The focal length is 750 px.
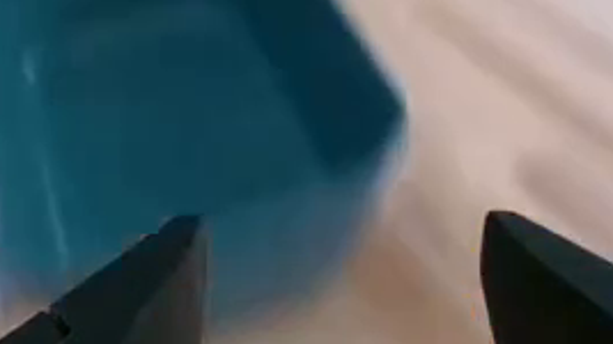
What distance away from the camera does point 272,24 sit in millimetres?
347

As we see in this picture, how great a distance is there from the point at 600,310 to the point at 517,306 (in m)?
0.019

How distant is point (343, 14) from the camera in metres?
0.277

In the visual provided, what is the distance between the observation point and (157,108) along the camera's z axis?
352 mm

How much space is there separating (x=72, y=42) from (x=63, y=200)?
95 mm

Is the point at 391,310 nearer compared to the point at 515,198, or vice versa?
the point at 391,310

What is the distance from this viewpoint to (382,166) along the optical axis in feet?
0.772

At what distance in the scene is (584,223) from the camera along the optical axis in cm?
31.7

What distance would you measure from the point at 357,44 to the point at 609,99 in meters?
0.157

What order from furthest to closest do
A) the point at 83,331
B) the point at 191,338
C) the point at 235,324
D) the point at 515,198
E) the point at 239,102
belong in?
the point at 239,102, the point at 515,198, the point at 235,324, the point at 191,338, the point at 83,331

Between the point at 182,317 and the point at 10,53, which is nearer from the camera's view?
the point at 182,317

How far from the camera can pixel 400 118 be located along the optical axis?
0.246 meters

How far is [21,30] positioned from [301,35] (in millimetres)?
141

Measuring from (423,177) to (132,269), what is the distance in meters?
0.256

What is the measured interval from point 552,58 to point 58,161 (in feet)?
0.809

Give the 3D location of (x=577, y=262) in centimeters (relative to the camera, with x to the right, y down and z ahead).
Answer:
(3.1, 1.0, 8.8)

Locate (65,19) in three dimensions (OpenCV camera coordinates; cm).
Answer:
(-12.2, -7.7, 36.6)

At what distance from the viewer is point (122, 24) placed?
379mm

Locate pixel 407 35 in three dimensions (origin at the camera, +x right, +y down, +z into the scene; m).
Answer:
(0.053, -0.072, 0.389)

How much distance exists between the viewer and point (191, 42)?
37.8 centimetres

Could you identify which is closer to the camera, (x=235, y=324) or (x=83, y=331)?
(x=83, y=331)

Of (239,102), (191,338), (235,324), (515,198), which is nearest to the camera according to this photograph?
(191,338)

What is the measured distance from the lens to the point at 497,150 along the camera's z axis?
1.120ft
